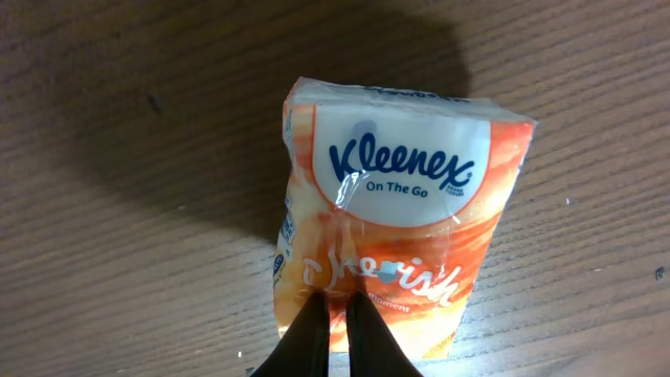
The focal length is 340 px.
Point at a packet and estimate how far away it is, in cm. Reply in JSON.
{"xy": [408, 155], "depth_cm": 7.2}
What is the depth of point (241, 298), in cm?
11.7
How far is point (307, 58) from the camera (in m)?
0.09
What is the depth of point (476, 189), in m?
0.08
